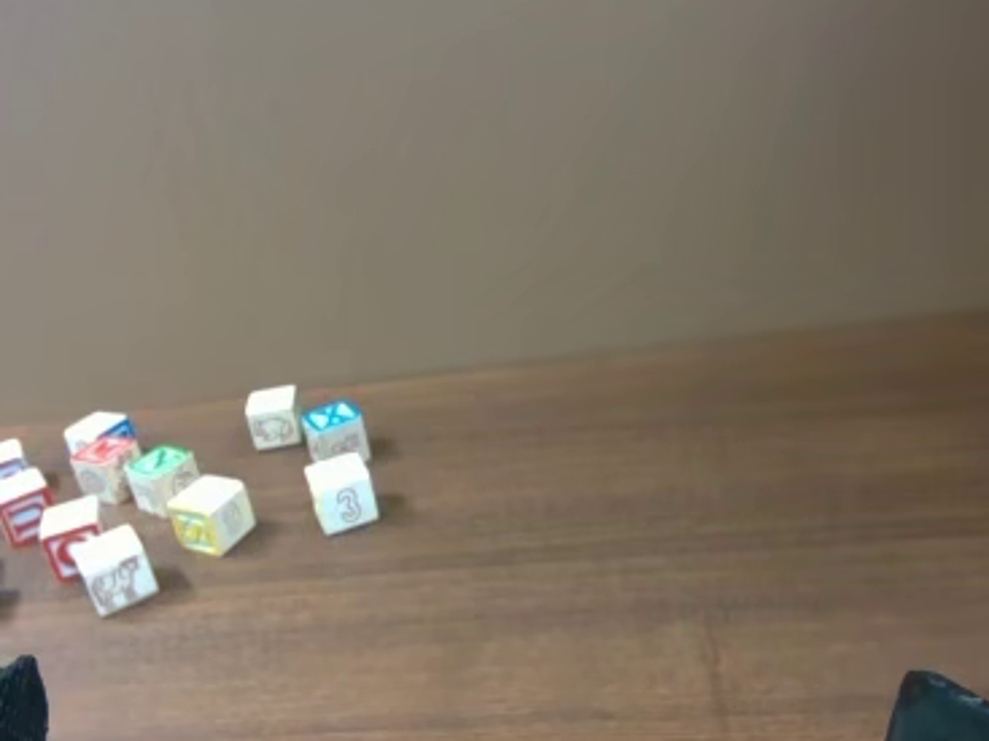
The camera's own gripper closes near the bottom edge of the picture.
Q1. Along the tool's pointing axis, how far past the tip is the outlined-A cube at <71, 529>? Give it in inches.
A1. Ignoring sideways offset, the outlined-A cube at <71, 529> is ahead of the fingertips along the approach axis by 12.3 in.

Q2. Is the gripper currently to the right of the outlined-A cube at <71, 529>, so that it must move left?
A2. yes

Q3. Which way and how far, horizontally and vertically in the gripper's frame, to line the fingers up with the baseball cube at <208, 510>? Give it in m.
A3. Aligning the claw with the baseball cube at <208, 510> in the gripper's own frame takes 0.137 m to the left and 0.177 m down.

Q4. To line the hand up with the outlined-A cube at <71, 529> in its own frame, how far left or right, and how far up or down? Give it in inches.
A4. To line the gripper up with the outlined-A cube at <71, 529> in its own frame, it should move 8.2 in to the left and 7.3 in down.

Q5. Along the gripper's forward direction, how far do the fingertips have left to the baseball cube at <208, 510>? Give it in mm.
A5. The forward distance from the fingertips along the gripper's axis to the baseball cube at <208, 510> is 319 mm.

